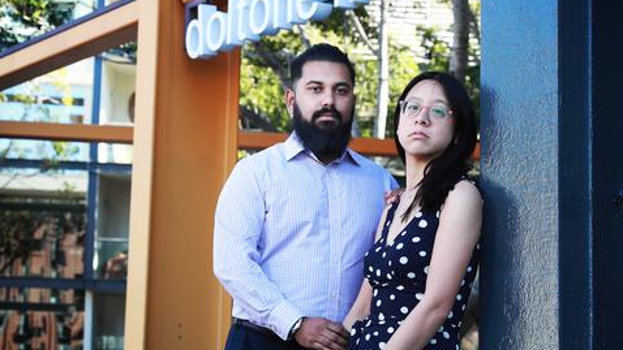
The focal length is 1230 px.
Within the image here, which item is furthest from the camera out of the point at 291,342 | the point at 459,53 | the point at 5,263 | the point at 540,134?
the point at 5,263

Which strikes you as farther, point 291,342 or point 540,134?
point 291,342

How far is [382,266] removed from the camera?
11.0 feet

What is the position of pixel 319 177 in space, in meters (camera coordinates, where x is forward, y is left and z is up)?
(4.32, -0.03, -0.01)

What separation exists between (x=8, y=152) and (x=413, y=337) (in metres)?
19.7

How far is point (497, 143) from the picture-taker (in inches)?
118

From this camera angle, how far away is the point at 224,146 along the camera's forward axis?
6.55m

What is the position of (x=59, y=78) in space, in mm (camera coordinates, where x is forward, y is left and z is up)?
(21419, 4375, 1673)

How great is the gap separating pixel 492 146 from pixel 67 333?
22545 millimetres

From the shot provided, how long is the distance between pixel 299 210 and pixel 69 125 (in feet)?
21.0

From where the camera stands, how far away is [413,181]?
3.37 metres

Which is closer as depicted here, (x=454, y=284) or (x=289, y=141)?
(x=454, y=284)

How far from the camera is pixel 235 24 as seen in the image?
233 inches

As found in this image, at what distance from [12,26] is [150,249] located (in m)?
8.83

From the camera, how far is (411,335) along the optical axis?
10.3 ft

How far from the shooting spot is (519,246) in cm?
286

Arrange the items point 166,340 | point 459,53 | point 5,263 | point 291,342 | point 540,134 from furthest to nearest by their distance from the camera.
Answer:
point 5,263
point 459,53
point 166,340
point 291,342
point 540,134

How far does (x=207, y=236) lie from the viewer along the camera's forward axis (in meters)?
6.43

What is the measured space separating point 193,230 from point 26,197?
18.2 metres

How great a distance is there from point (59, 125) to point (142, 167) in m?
4.28

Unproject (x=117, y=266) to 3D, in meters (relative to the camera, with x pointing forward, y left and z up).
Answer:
(23.53, 3.68, -1.73)

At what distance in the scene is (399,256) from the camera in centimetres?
329

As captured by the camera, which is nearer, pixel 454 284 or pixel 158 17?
pixel 454 284
